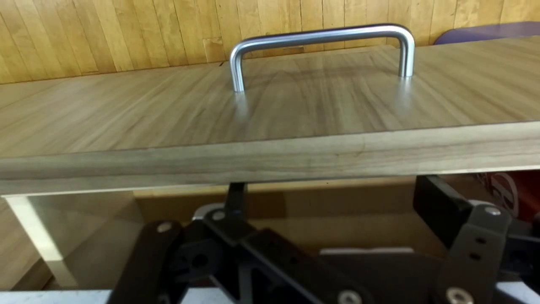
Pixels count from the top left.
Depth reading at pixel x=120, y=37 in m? 0.906 m.
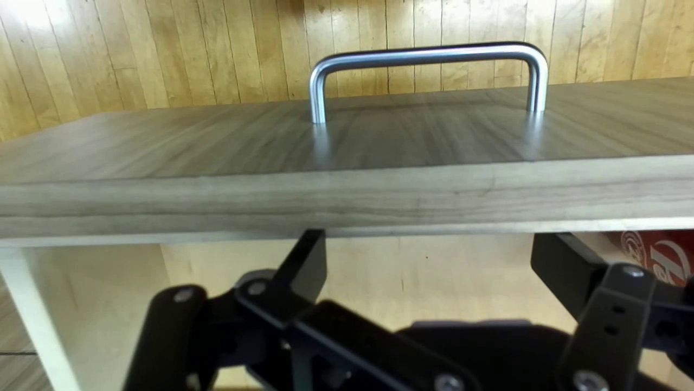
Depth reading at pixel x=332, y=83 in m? 0.902 m.
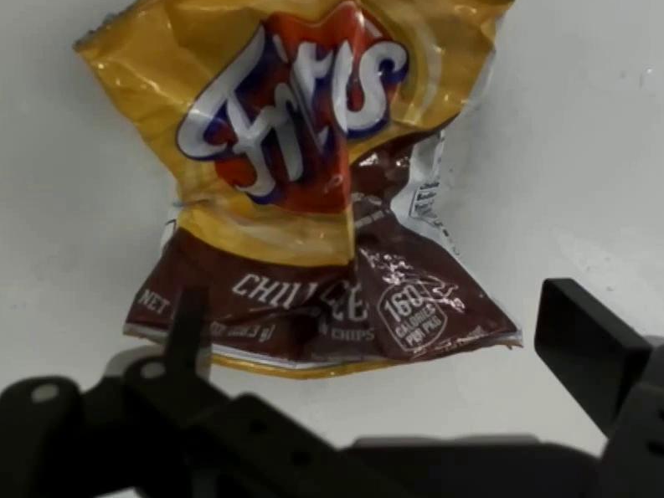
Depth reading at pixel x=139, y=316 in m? 0.168 m.
